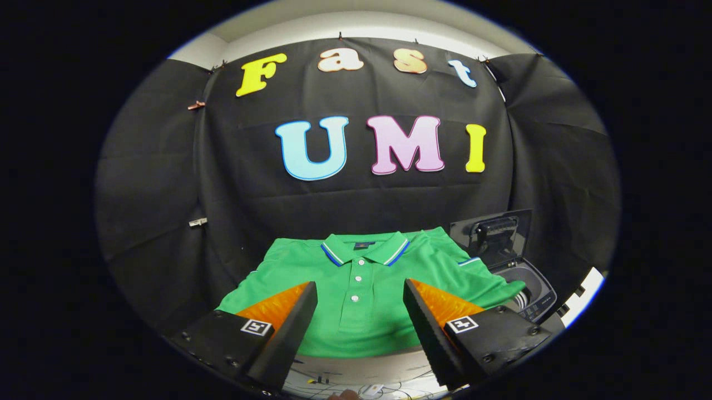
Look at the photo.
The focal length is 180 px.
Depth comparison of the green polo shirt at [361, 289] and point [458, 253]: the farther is point [458, 253].
